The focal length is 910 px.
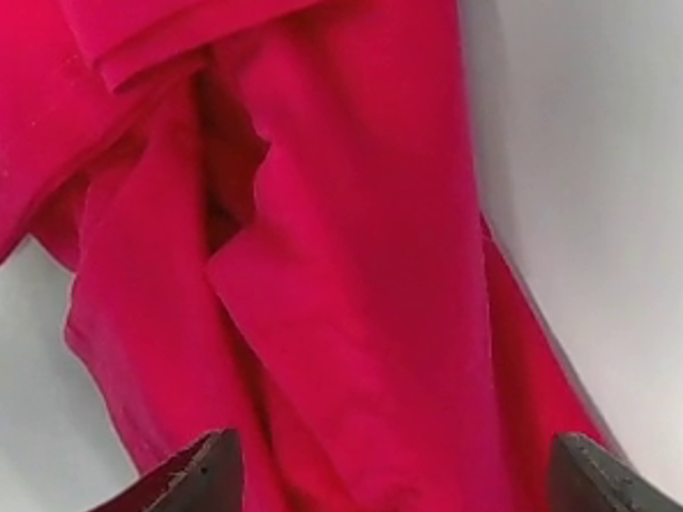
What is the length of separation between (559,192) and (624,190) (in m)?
0.017

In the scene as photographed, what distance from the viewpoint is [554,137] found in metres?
0.237

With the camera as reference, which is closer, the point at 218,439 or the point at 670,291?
the point at 218,439

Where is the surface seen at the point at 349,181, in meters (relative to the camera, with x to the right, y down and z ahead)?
(0.002, -0.018, 0.215)

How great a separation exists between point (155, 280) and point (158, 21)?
0.066 m

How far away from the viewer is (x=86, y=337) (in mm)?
274

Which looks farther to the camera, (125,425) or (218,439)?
(125,425)

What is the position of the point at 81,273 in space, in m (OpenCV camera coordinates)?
(-0.074, 0.005, 0.262)

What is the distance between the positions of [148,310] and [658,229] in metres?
0.138

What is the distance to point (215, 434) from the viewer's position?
5.32 inches

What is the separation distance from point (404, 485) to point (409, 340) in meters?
0.038

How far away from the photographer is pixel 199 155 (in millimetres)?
247

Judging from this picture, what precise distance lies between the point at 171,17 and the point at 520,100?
0.089m

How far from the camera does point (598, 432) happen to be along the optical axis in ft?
0.834

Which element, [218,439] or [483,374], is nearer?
[218,439]

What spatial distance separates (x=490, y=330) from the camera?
0.733 ft

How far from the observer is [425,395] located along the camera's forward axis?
218mm

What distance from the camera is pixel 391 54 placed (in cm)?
21.5

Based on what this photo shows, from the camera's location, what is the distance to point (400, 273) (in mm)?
215

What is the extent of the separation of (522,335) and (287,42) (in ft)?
0.316

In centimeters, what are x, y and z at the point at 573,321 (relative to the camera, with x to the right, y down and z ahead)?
(6.5, 1.8, 24.8)
